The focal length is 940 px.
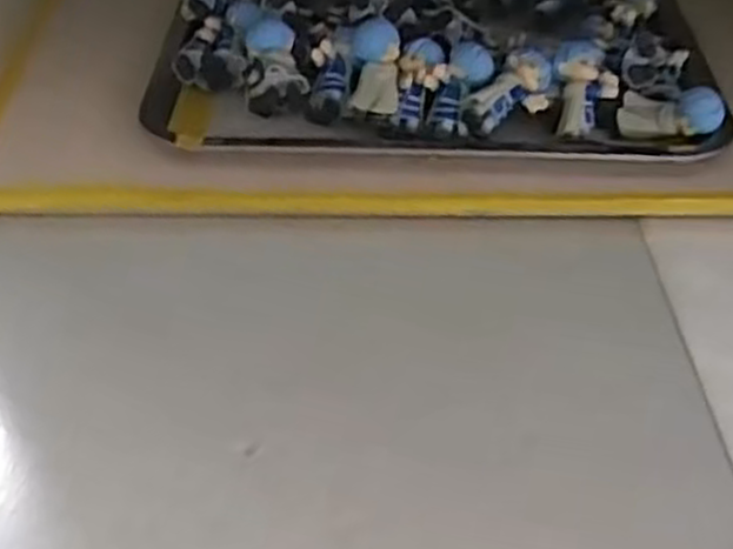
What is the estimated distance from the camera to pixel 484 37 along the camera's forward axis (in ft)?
1.937

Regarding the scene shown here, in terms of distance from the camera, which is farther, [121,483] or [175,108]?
[175,108]

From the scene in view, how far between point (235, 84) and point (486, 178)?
0.172 m

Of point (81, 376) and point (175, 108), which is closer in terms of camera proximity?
point (81, 376)

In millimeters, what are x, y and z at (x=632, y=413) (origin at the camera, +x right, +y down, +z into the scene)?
(123, 64, 434)

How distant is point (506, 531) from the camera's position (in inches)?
15.23

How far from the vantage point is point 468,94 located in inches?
21.53

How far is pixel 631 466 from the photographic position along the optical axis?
1.347ft

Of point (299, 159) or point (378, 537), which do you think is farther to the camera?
point (299, 159)

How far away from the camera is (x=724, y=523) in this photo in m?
0.384

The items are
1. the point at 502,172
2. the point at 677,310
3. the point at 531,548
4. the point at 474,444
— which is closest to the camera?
the point at 531,548

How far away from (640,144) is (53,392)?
357 millimetres

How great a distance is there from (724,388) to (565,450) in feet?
0.280

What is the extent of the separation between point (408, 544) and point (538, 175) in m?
0.235

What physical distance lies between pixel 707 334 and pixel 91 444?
11.81 inches

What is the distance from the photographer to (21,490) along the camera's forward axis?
1.302 ft

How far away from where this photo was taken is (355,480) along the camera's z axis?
0.407 metres

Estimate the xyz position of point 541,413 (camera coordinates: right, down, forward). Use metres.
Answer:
(0.082, 0.065, 0.442)

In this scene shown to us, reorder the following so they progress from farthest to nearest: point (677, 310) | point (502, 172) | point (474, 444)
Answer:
point (502, 172)
point (677, 310)
point (474, 444)

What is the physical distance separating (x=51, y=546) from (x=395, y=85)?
1.026 feet

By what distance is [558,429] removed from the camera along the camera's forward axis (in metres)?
0.433

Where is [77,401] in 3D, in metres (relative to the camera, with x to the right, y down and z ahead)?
(-0.134, 0.059, 0.433)

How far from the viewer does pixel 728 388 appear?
44.2cm
